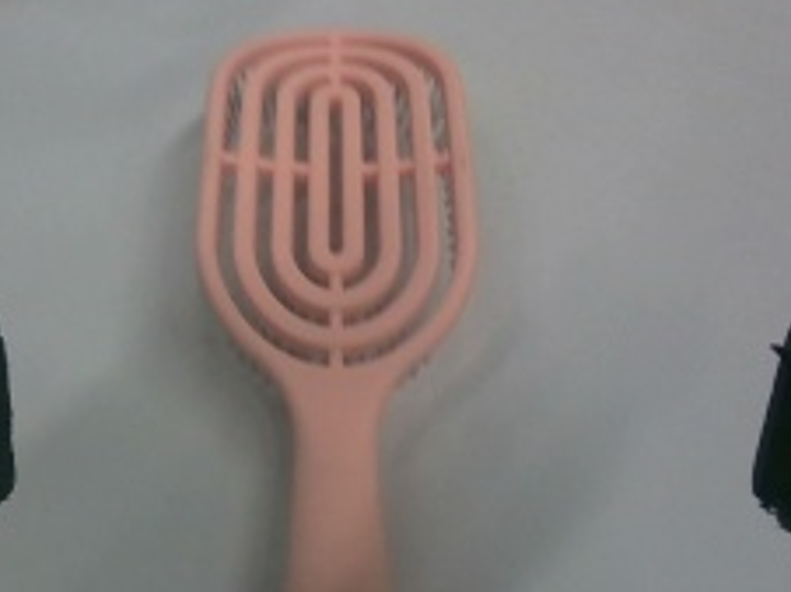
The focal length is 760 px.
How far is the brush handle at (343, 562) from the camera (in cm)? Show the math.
Physical size ≈ 2.2 cm
Endpoints: (288, 562), (386, 562)
Size in pixels = 386 - 288 = 98 px
Distance = focal length · physical size / size in pixels = 760 · 2.2 / 98 = 17.1 cm
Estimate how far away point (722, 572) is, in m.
0.19
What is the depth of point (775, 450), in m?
0.09
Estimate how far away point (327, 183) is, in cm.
20.6
